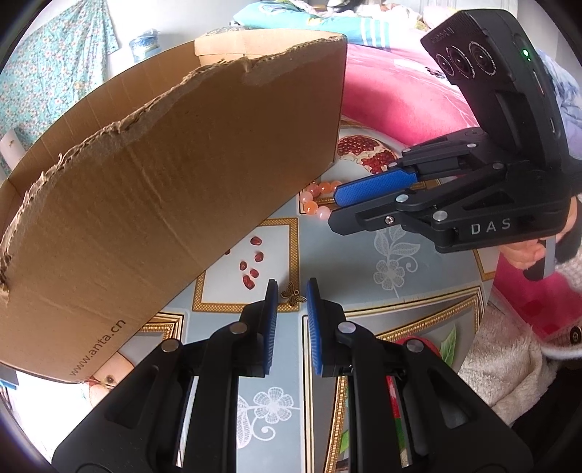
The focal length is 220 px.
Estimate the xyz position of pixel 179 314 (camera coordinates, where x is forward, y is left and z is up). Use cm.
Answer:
(12.2, 7.2, -5.3)

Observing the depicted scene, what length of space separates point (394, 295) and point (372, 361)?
7.5 centimetres

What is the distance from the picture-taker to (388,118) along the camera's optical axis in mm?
249

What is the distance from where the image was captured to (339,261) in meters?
0.14

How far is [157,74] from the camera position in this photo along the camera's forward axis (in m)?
0.18

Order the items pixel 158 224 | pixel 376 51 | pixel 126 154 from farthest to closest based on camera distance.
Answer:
pixel 376 51 > pixel 158 224 > pixel 126 154

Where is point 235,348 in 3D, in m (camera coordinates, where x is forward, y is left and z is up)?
(0.070, 0.020, -0.042)

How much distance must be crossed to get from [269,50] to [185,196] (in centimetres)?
14.6

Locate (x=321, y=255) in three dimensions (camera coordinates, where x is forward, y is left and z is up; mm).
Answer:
(143, -19, -16)

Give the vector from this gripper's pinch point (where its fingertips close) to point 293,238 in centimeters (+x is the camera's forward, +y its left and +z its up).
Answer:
(2.1, 0.0, 3.0)

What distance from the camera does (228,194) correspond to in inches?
4.54

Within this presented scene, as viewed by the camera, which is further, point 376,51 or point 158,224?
point 376,51

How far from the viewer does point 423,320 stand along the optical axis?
0.11 meters

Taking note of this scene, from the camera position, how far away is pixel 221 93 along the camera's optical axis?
73mm

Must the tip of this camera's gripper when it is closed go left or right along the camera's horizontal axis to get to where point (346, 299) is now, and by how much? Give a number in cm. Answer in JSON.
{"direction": "right", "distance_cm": 3.2}

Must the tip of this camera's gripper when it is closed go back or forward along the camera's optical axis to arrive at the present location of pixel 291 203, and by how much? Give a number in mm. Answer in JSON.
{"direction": "forward", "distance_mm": 38}

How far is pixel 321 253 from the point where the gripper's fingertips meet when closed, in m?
0.03

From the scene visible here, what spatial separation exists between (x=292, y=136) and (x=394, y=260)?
10.3cm

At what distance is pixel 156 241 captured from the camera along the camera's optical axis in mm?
93

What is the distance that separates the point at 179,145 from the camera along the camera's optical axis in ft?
0.24

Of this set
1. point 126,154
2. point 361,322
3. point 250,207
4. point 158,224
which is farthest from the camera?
point 250,207

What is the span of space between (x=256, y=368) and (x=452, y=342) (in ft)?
0.40

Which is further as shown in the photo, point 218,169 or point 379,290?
point 379,290

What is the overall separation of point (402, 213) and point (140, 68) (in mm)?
302

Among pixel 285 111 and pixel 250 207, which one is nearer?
pixel 285 111

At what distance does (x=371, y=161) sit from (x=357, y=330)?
16.1 centimetres

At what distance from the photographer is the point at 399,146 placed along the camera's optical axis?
8.16 inches
